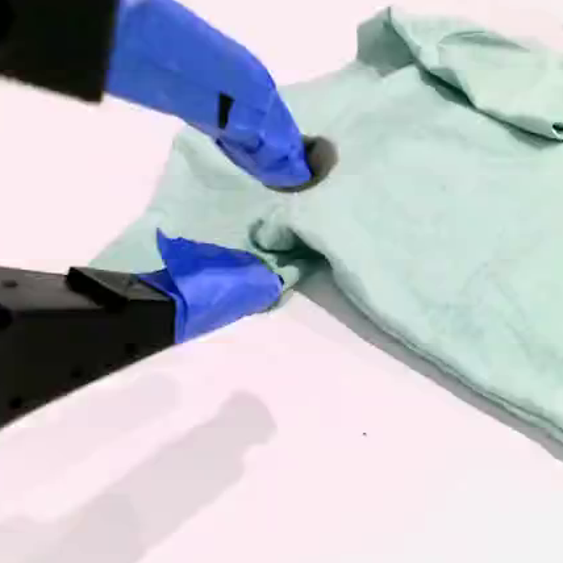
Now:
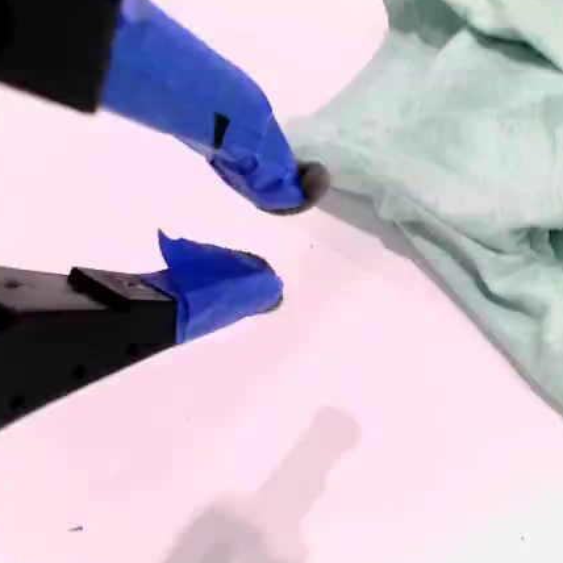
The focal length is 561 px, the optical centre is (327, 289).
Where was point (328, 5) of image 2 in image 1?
[292, 32]
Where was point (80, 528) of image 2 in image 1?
out of view
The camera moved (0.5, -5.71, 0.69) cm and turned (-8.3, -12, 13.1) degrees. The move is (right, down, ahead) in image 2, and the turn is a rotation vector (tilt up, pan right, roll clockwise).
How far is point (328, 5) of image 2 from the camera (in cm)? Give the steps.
In image 1: (292, 32)
Lens distortion: too large to triangulate
Depth by eye ~ 38.0 cm
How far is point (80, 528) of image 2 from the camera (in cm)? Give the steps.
In image 1: out of view, so can't triangulate
Depth by eye ~ 18.2 cm
